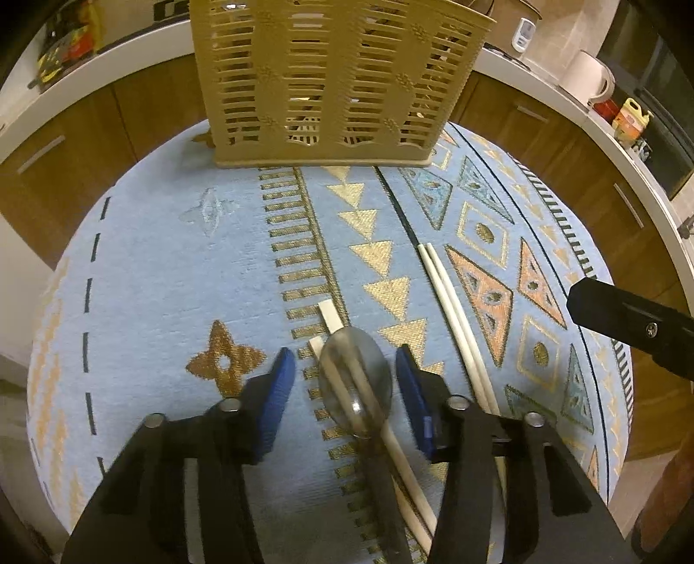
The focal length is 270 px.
Give the depth of the spot at pixel (236, 113) relative to the camera.
a. 0.032 metres
b. 0.283 metres
c. 0.137 metres
d. 0.067 metres
c. 0.137 metres

Give the depth of the spot at pixel (533, 388) relative to the camera.
a. 0.063 metres
b. 0.136 metres
b. 0.136 metres

Give the depth of the spot at pixel (486, 333) relative to the camera.
a. 0.209 metres
b. 0.148 metres
b. 0.148 metres

Give the depth of the spot at pixel (450, 223) relative to the camera.
a. 0.045 metres
b. 0.364 metres
c. 0.090 metres
d. 0.181 metres
d. 0.181 metres

Give the depth of the spot at pixel (132, 254) relative to the camera.
a. 0.205 metres
b. 0.136 metres
b. 0.136 metres

Give the depth of the spot at pixel (287, 141) relative to the camera.
a. 0.359 metres
b. 0.165 metres
b. 0.165 metres

